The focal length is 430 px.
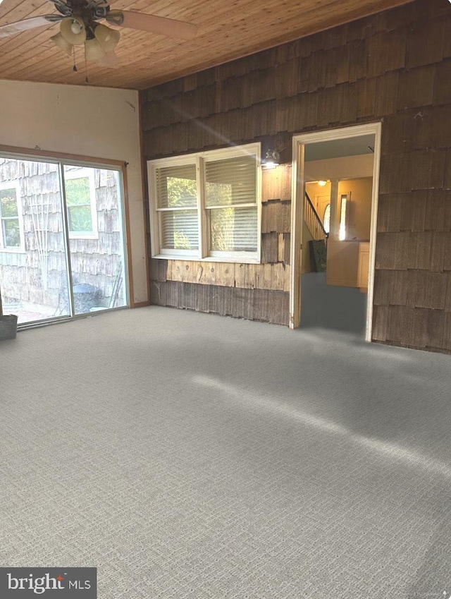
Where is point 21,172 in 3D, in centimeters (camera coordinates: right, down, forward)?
(-249, -155, 524)

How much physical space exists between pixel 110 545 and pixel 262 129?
15.4 ft

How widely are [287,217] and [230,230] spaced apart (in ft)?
3.23

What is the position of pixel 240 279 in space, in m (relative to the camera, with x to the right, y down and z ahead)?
(0.20, -0.26, 5.70)

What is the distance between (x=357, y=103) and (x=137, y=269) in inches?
151

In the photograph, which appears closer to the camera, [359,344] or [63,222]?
[359,344]

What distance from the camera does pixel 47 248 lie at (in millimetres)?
5641

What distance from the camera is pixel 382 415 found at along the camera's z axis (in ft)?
9.17

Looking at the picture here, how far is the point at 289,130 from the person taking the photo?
493 centimetres

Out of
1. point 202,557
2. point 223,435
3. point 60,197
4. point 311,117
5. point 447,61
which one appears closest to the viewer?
point 202,557

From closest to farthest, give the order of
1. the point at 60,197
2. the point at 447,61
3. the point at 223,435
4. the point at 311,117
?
the point at 223,435 → the point at 447,61 → the point at 311,117 → the point at 60,197

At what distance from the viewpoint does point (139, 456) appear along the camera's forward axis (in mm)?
2314

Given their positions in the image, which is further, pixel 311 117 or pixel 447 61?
pixel 311 117

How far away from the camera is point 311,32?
4484 millimetres

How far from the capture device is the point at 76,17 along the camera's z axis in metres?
2.71

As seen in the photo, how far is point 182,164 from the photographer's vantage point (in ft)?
20.2

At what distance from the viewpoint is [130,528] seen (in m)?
1.76

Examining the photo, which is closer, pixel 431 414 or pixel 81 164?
pixel 431 414

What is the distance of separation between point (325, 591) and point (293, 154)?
14.5ft

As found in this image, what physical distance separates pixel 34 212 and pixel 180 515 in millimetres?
4734

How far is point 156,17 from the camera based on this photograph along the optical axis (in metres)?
2.95

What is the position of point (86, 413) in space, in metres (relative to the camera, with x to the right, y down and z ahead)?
(-0.93, 0.76, 2.87)

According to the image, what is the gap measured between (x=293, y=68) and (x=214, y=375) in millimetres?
3512
